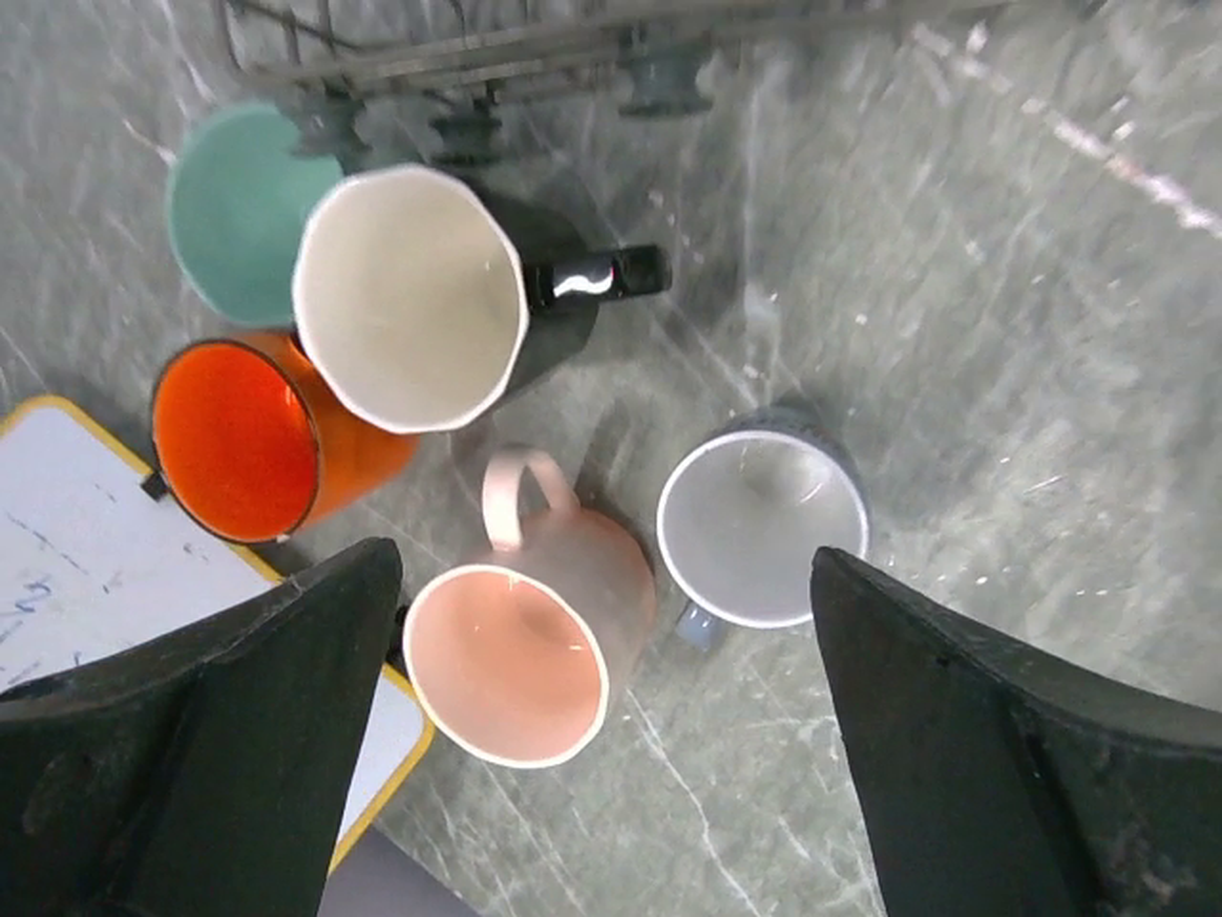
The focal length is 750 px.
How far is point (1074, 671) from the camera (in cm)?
8.6
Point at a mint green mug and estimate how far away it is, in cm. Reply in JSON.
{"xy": [243, 195], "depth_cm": 32.6}
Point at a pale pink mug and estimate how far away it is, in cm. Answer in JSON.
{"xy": [524, 640], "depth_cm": 36.3}
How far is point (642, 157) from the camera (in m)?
0.310
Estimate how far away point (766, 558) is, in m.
0.294
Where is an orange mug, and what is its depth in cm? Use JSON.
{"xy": [260, 453], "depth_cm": 36.0}
